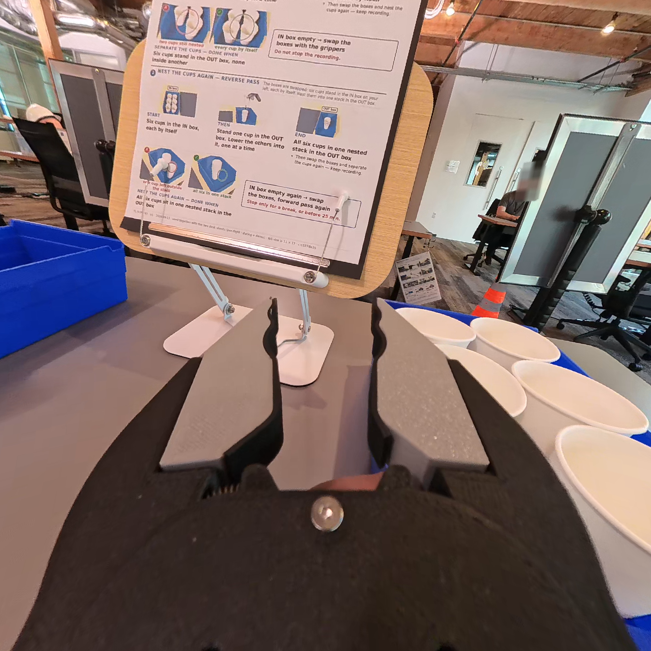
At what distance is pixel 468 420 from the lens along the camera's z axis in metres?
0.07

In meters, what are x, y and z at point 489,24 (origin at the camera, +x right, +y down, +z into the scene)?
(2.598, -4.759, 4.319)

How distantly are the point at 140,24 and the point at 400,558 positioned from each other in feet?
24.90

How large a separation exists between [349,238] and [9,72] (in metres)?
8.25

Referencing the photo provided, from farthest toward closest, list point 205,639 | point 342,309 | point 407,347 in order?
point 342,309, point 407,347, point 205,639

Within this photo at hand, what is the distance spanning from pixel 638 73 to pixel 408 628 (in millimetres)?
8148

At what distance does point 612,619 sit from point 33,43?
8.81 m

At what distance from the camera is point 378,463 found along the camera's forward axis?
0.255ft

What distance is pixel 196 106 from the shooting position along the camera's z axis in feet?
0.97

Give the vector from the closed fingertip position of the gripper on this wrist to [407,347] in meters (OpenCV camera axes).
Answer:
(0.029, 0.022, -0.055)

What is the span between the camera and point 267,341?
101mm

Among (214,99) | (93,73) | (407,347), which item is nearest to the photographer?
(407,347)

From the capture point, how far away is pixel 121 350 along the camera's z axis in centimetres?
36.5

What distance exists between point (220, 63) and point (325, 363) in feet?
1.21

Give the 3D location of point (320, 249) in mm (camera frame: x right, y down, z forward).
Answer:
(-5, -80, 286)

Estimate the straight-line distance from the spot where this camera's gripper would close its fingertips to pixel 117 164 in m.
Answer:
0.34

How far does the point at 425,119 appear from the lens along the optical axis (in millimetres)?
262

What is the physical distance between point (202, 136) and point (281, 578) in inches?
14.81

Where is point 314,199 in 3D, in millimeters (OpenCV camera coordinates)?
(-12, -131, 284)

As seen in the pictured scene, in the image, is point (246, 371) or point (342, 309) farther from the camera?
point (342, 309)

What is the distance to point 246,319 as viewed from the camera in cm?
11.2

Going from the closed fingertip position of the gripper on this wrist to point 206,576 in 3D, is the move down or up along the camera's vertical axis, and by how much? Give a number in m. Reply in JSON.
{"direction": "down", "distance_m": 0.053}

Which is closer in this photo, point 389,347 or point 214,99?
point 389,347

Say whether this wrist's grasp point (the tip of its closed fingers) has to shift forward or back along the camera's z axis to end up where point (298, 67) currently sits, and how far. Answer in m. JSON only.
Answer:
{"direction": "forward", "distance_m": 0.122}

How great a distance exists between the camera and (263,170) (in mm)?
288

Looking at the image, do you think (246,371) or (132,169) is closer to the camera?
(246,371)

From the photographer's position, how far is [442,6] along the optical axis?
393.1 centimetres
